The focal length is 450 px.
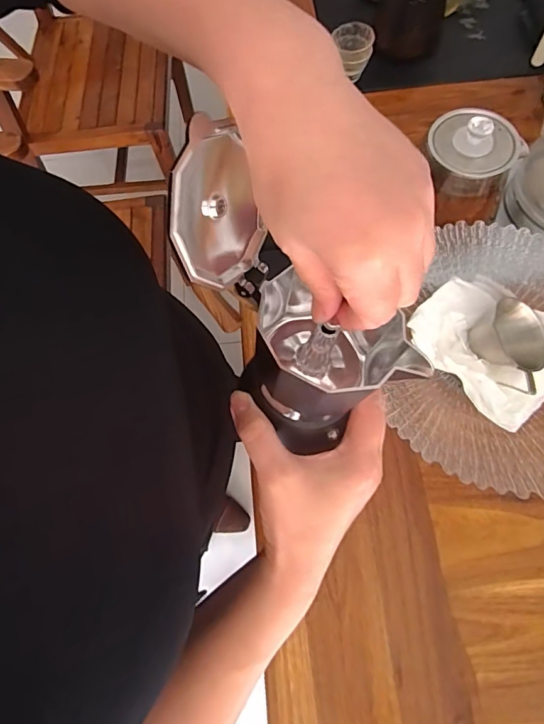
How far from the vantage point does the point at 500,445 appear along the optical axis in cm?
46.2

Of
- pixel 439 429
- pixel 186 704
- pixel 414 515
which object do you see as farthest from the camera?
pixel 414 515

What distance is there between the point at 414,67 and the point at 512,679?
90.0cm

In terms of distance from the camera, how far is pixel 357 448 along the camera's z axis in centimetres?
30.1

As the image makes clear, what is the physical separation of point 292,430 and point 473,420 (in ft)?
0.826

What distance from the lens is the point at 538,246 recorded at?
19.43 inches

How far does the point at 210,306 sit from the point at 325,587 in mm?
335

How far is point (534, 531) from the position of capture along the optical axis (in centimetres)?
50.3

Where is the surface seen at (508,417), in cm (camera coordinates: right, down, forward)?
(23.2, 4.8, 47.4)

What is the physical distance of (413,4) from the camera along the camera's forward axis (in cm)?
60.0

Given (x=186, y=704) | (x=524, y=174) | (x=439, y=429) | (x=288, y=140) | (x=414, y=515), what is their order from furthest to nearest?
1. (x=524, y=174)
2. (x=414, y=515)
3. (x=439, y=429)
4. (x=186, y=704)
5. (x=288, y=140)

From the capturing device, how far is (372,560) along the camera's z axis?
0.495 metres

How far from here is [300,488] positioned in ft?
0.953

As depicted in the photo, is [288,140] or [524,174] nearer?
[288,140]

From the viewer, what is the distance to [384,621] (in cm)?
48.5

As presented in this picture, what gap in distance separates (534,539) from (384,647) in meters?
0.181

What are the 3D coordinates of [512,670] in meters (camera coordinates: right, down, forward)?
(0.214, 0.269, 0.477)

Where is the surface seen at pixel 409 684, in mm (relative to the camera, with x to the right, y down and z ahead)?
(121, 280, 472)

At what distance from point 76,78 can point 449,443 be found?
50.74 inches

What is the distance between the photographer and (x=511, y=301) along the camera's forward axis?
478mm

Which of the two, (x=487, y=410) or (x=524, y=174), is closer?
(x=487, y=410)

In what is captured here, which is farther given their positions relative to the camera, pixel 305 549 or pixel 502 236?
pixel 502 236

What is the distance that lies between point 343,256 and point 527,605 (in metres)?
0.457
